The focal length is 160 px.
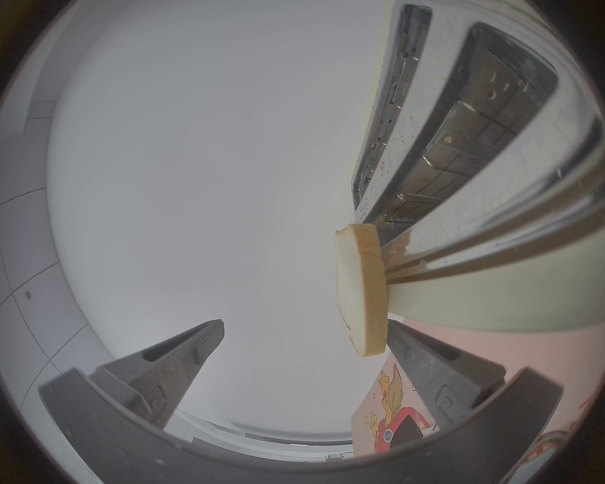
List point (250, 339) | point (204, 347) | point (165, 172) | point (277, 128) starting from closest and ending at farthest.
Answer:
point (204, 347) < point (277, 128) < point (165, 172) < point (250, 339)

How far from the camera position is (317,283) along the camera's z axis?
10.70 inches

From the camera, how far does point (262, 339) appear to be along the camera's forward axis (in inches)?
13.15

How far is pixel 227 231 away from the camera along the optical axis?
0.25 metres

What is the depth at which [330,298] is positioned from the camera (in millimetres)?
280

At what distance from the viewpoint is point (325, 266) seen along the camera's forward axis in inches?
10.25

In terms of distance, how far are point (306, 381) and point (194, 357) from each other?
0.49 m

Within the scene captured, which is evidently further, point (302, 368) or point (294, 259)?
point (302, 368)

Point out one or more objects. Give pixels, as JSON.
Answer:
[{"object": "bread", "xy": [362, 290]}]

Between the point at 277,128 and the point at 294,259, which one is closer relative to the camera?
the point at 277,128

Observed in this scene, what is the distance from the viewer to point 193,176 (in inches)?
8.96

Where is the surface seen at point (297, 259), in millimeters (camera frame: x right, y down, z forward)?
(-7, 28, 260)

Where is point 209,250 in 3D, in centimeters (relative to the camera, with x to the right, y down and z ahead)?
(-16.5, 1.5, 26.9)

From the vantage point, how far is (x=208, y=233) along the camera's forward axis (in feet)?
0.85

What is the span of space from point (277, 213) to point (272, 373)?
1.475ft

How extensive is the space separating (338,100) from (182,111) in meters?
0.25

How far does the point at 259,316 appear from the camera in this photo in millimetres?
309

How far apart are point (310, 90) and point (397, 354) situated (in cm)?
29.3
